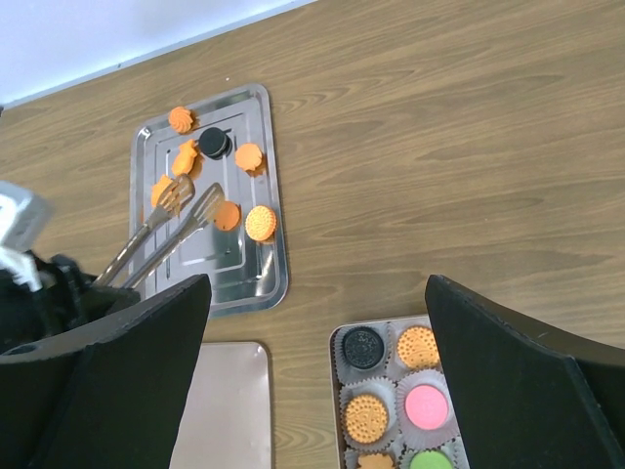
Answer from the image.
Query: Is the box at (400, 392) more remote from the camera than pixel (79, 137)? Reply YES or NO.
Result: NO.
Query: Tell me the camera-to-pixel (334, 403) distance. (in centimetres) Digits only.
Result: 42.3
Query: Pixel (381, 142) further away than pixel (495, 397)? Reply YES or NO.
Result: YES.
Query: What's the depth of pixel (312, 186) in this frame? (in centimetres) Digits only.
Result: 53.2
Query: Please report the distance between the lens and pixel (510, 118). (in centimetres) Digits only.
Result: 46.4
